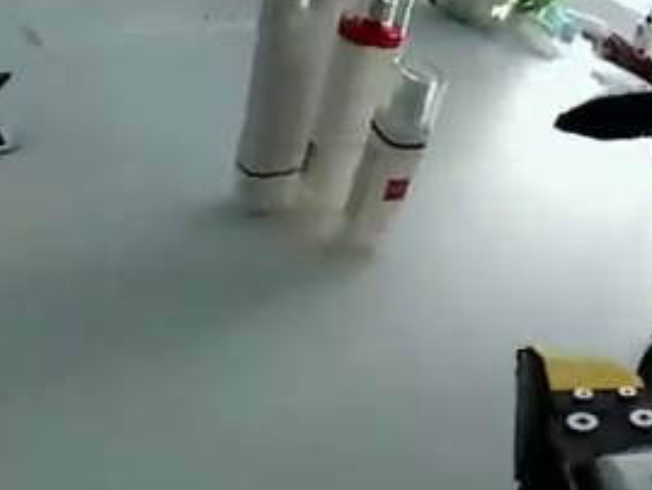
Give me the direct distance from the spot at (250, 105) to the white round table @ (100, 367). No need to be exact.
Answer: 16 cm
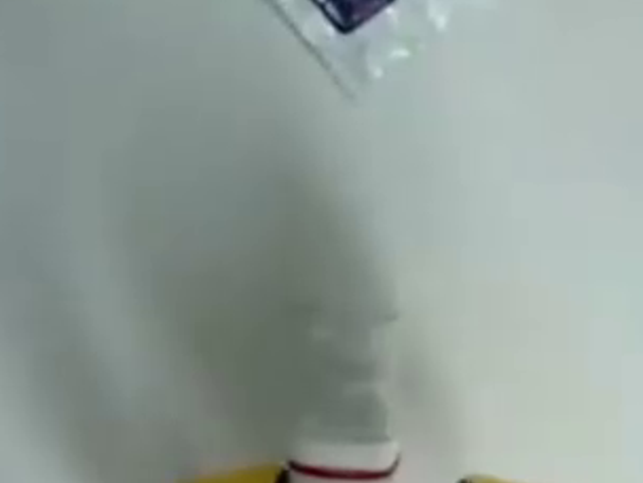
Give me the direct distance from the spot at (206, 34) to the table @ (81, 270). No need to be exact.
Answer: 9 cm
